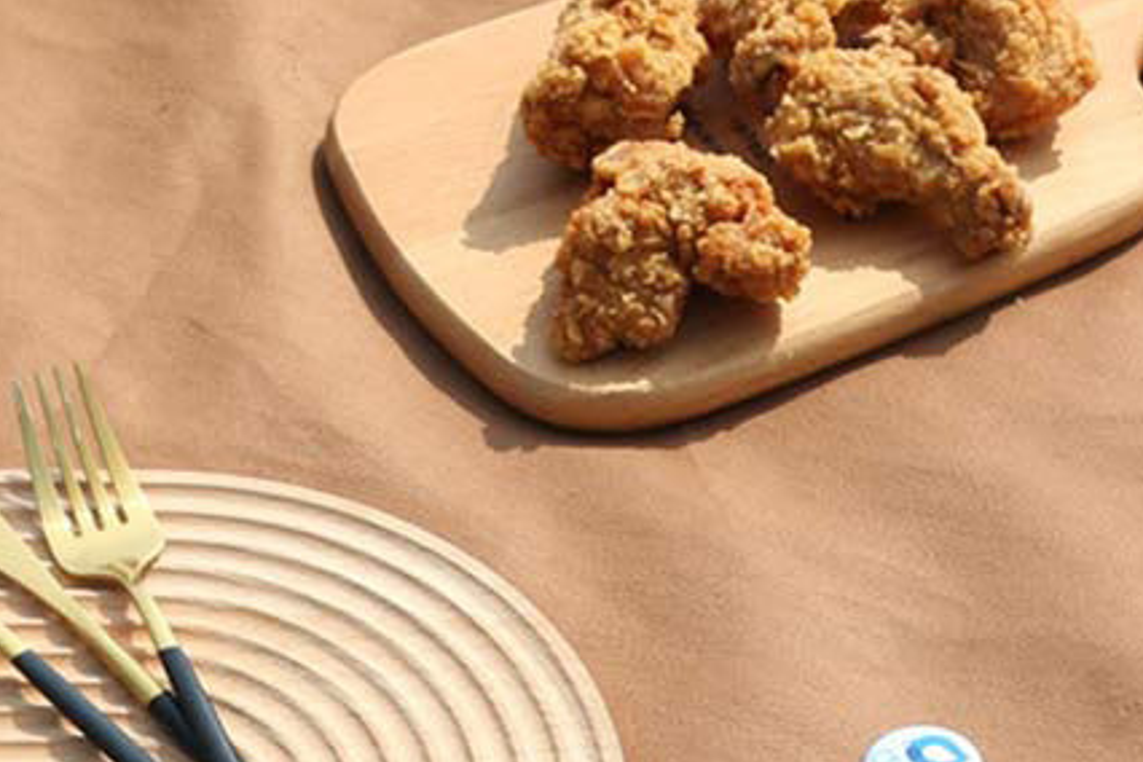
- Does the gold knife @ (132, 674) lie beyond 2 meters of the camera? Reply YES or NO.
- NO
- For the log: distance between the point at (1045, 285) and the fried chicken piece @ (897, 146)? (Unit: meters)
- Roughly 0.08 meters
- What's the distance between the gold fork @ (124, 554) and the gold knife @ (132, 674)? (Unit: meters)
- Roughly 0.04 meters
